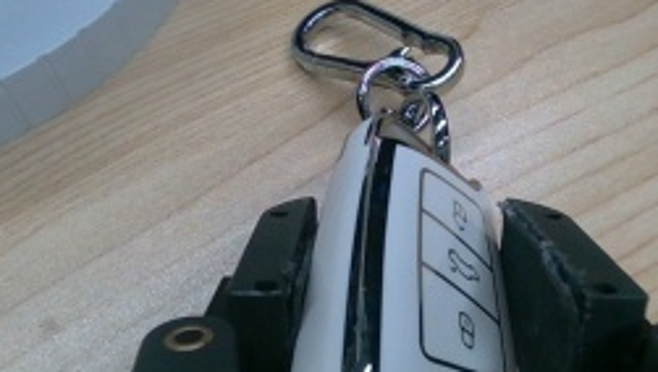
Compare the white car key at pixel (407, 344) with the shiny chrome metal clip at pixel (376, 40): which one is closer to the camera?
The white car key.
How far off is the point at (232, 357) from whoever took this picture? [centimetres]
Roughly 6.5 cm.
Depth reading at the point at (357, 370)? [centimetres]
Roughly 7.0 cm.
How big is the depth gap between the point at (40, 93) and the point at (418, 163)? [centimetres]
Roughly 3.3 cm.
